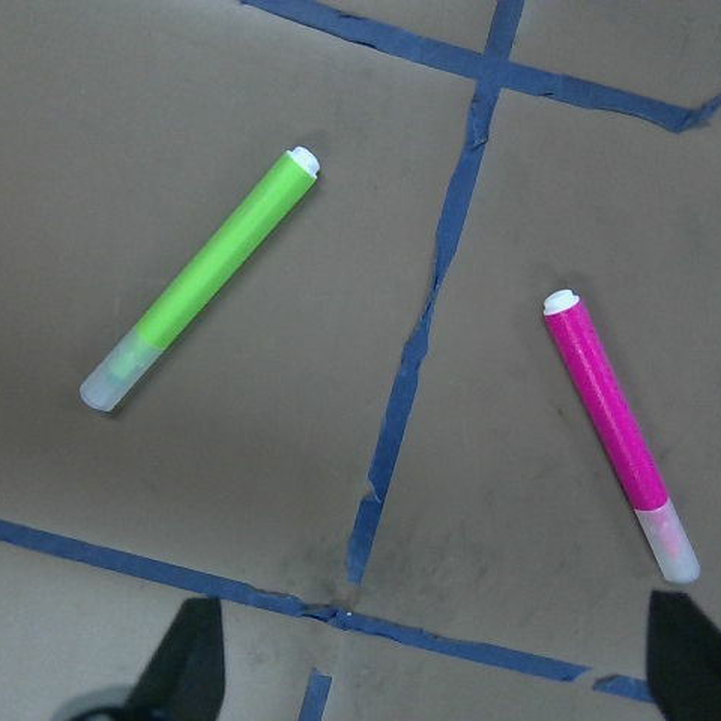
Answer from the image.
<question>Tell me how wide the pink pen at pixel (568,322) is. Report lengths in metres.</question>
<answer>0.015 metres</answer>
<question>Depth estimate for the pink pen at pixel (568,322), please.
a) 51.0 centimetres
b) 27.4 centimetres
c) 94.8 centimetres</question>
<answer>b</answer>
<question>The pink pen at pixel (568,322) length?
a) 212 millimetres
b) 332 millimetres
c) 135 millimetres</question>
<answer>c</answer>
